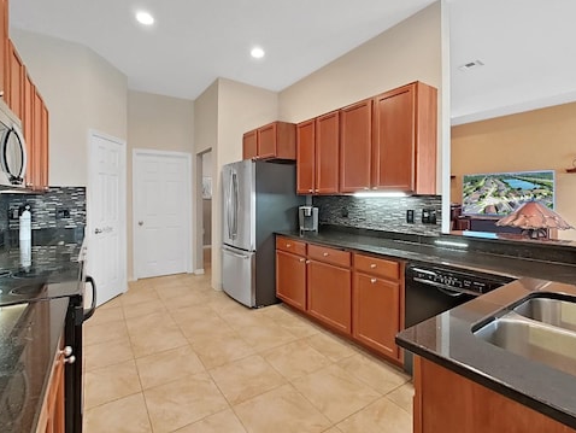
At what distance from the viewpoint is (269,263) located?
3631mm

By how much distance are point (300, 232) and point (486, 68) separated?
3.34 m

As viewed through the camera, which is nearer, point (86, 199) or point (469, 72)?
point (86, 199)

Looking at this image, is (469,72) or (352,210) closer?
(352,210)

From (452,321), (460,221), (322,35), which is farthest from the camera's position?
(460,221)

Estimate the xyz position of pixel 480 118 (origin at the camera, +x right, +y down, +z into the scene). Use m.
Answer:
(3.76, -1.95, 6.02)

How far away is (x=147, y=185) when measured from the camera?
4600 mm

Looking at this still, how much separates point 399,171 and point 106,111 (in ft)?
11.6

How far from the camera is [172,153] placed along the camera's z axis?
4.74 metres

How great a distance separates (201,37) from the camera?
303 centimetres

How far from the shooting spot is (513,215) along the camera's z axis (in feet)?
8.54

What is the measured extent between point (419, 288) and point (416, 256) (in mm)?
234

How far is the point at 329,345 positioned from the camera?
2767 millimetres

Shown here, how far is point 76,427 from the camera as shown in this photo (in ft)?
4.30

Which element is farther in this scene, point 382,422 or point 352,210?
point 352,210

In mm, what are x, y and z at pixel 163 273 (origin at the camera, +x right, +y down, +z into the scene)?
(-2074, 915, 4852)

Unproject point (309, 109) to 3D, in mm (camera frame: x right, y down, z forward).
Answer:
(266, -1457, 3964)

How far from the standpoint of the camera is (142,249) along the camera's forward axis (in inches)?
182

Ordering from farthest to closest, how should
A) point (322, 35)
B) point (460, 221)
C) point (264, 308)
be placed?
point (460, 221)
point (264, 308)
point (322, 35)

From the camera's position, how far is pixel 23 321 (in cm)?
101

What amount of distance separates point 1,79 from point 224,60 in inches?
102

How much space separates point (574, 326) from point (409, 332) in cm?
84

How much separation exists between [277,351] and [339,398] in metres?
0.71
